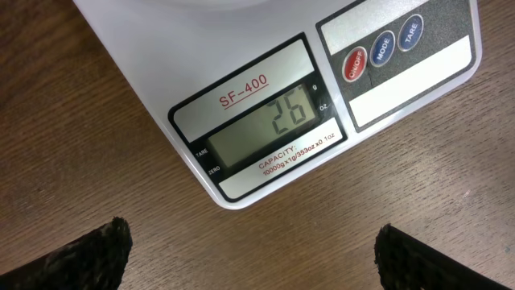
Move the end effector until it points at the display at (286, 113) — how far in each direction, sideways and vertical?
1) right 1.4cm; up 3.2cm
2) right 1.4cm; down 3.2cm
1
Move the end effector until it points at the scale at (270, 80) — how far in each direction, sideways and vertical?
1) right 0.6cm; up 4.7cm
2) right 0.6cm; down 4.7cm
1
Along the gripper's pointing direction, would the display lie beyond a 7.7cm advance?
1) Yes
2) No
2
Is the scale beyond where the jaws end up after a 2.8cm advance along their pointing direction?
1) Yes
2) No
1
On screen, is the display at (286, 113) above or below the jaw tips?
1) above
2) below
1
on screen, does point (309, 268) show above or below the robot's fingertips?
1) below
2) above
1
